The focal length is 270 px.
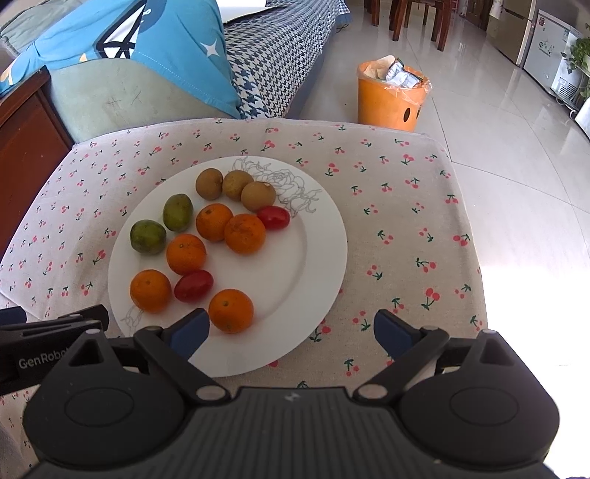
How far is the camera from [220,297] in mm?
171

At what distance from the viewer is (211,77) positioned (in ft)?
0.896

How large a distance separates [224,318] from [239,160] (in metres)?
0.162

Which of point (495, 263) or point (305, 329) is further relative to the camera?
point (495, 263)

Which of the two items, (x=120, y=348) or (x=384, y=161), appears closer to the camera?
(x=120, y=348)

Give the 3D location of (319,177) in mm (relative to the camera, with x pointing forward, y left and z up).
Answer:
(259, -28, 68)

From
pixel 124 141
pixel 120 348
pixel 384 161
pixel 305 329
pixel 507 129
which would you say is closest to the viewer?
pixel 120 348

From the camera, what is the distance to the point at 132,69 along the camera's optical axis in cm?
24.7

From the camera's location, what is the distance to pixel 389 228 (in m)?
0.222

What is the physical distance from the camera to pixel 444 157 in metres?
0.265

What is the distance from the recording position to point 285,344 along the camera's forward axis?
0.551 feet

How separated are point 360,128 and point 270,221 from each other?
176 millimetres

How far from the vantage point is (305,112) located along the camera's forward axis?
0.901 metres

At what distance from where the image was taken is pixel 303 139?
0.292 m

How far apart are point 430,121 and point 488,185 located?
344 millimetres

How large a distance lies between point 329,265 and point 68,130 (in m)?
0.501

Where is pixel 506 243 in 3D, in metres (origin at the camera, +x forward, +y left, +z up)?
(0.573, -0.580, 0.011)

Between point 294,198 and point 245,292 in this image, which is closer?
point 245,292

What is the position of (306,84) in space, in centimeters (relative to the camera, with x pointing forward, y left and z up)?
(76.1, -5.1, 51.9)

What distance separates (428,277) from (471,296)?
41 millimetres

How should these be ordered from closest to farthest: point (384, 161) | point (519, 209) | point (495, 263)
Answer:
1. point (384, 161)
2. point (495, 263)
3. point (519, 209)

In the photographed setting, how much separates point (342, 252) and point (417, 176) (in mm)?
132

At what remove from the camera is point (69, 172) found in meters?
0.309
